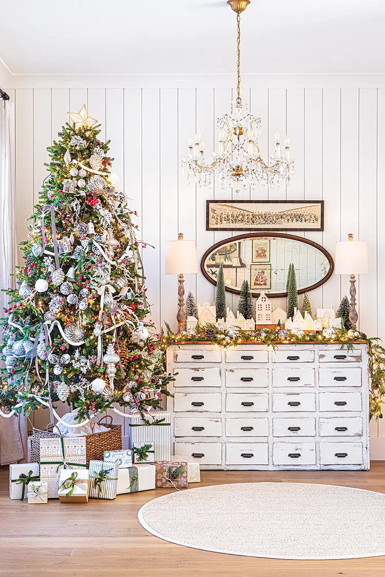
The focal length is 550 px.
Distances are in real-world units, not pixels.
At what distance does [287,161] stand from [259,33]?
48.7 inches

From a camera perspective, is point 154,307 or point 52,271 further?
point 154,307

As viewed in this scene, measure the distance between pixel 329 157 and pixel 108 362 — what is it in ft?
8.26

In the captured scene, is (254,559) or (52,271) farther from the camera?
(52,271)

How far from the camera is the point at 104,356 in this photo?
11.2 ft

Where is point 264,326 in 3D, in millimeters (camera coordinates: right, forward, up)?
(561, 4277, -299)

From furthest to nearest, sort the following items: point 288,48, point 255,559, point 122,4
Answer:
1. point 288,48
2. point 122,4
3. point 255,559

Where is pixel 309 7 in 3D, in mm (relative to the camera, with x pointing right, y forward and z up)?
(712, 3354, 1716)

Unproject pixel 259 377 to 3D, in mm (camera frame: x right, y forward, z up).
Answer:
(490, 4020, -649)

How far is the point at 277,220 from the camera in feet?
14.7

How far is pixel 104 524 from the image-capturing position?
2.98 m

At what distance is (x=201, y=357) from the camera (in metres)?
4.03

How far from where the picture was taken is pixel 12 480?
340cm

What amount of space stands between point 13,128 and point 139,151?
1002mm

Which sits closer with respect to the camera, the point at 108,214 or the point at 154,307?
the point at 108,214

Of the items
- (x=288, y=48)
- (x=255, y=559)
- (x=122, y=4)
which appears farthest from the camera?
(x=288, y=48)

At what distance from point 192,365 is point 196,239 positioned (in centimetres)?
108

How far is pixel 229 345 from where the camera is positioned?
4000 millimetres

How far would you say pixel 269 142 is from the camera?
4.51 meters

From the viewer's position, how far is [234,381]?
4.02 m

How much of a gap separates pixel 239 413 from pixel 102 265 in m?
1.50

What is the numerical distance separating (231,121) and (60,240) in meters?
1.32

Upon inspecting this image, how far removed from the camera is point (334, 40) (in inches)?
150
